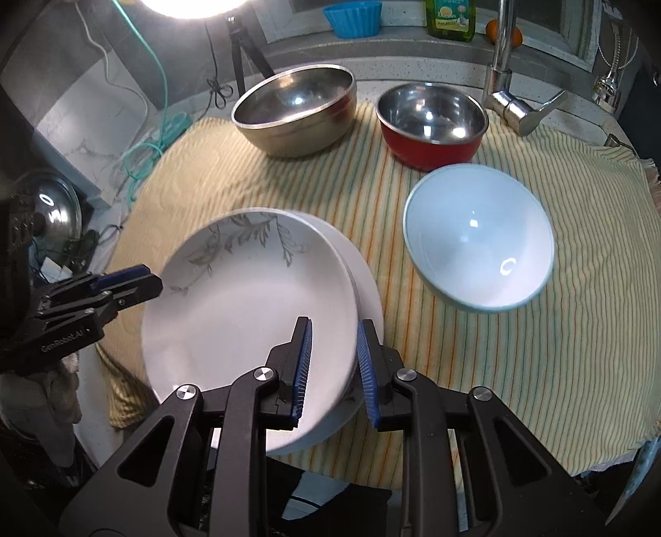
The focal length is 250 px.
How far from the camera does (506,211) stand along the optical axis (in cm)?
15.7

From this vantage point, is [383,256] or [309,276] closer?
[309,276]

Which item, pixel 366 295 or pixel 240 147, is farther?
pixel 240 147

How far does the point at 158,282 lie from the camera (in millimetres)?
164

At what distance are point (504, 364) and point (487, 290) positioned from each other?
0.206 feet

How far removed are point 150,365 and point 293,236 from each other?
159mm

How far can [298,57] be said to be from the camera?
371 mm

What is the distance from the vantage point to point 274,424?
0.211 ft

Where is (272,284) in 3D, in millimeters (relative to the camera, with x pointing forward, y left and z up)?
(201, 47, -19)

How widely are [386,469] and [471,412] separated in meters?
0.136

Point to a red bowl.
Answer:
[432,120]

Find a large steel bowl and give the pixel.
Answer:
(296,112)

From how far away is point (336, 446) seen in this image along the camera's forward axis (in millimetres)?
153

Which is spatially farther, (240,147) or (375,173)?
(240,147)

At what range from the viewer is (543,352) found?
14.5 cm

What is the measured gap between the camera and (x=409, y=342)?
0.176 metres

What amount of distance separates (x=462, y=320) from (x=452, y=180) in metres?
0.105

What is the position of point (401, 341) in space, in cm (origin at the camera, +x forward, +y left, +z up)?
(17.8, -5.1, -5.9)

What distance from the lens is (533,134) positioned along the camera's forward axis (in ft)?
0.726

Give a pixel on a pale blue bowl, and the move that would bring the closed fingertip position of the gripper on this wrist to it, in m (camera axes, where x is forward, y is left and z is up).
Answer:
(479, 244), offset (0.049, -0.116, 0.050)
